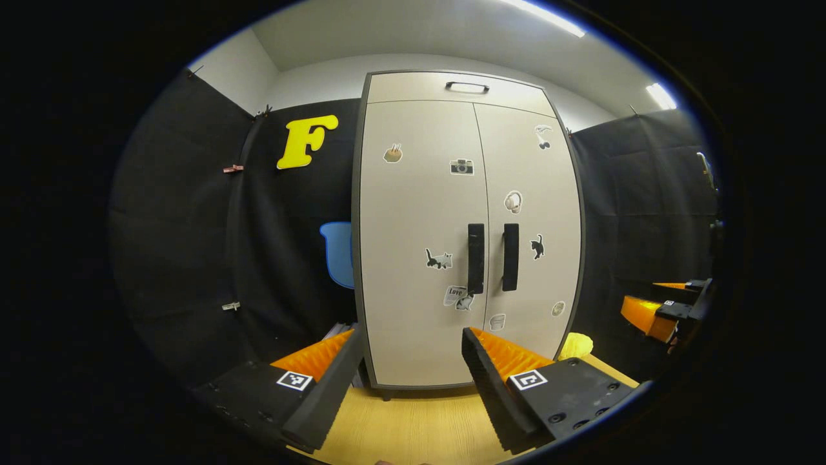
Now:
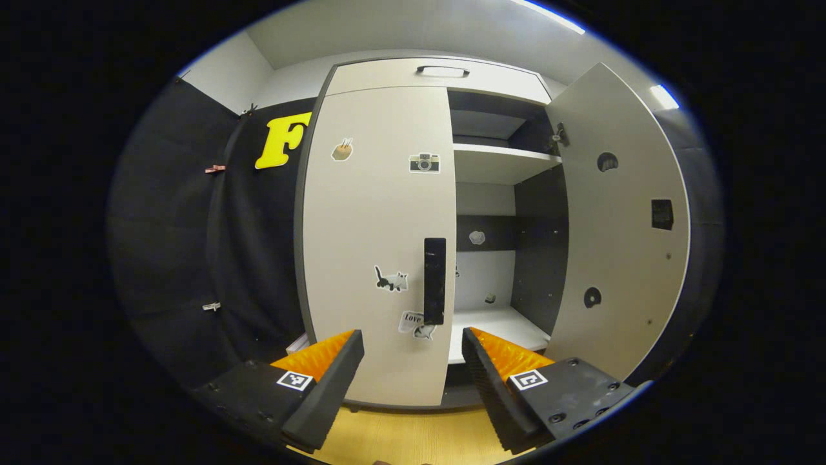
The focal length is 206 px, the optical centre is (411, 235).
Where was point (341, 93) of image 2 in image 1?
[381, 102]
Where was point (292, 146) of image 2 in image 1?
[314, 147]
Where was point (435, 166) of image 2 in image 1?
[470, 170]
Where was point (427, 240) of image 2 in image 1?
[470, 225]
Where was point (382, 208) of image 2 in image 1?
[431, 203]
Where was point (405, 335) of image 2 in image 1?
[449, 308]
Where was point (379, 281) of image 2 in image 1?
[429, 261]
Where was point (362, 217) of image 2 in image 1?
[415, 211]
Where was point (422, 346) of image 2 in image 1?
[462, 318]
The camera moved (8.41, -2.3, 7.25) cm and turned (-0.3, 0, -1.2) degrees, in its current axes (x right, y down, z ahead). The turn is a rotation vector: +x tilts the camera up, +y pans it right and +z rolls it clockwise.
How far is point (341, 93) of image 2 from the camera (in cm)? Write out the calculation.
Same point in image 1: (381, 102)
Lens distortion: too large to triangulate
Estimated depth ≈ 31.8 cm
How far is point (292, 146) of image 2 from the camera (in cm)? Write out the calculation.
Same point in image 1: (314, 147)
Lens distortion: too large to triangulate
Estimated depth ≈ 70.8 cm
